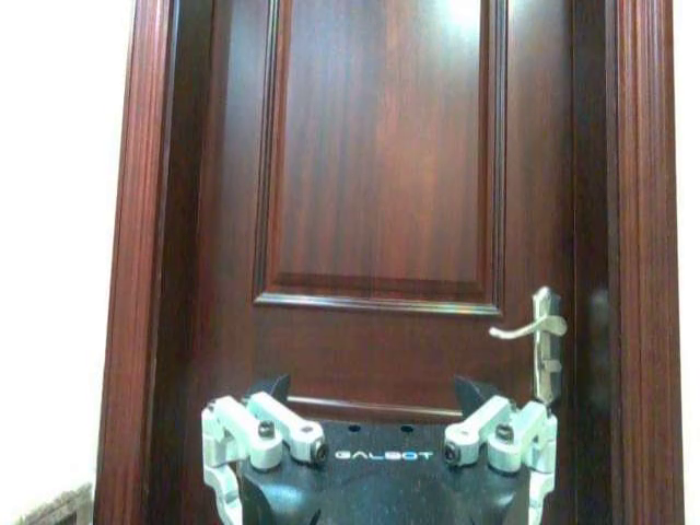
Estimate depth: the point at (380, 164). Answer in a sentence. The camera is separated from the point at (380, 164) by 0.673 m.
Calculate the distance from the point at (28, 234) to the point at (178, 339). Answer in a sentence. The 3D distance between the point at (28, 234) and the point at (178, 339) comes to 0.302 m.
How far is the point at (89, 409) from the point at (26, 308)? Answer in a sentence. A string stretched from the point at (89, 409) to the point at (26, 308) would measure 0.188 m.
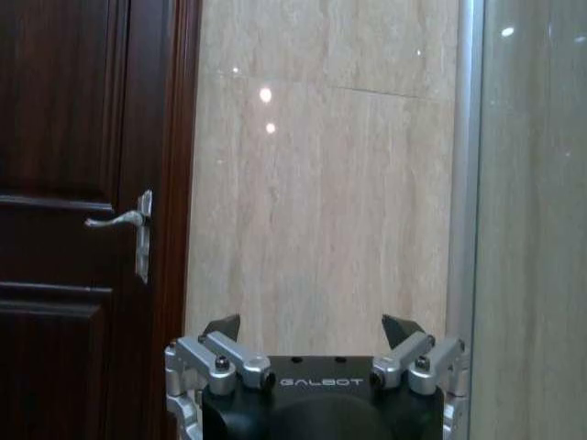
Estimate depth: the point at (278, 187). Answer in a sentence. The camera is separated from the point at (278, 187) by 0.595 m.
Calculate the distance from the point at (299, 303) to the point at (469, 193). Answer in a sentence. The 3D distance between the point at (299, 303) and the point at (469, 193) comes to 0.382 m.
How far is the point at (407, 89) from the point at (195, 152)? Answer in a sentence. A string stretched from the point at (407, 89) to the point at (195, 152) would measure 0.447 m.
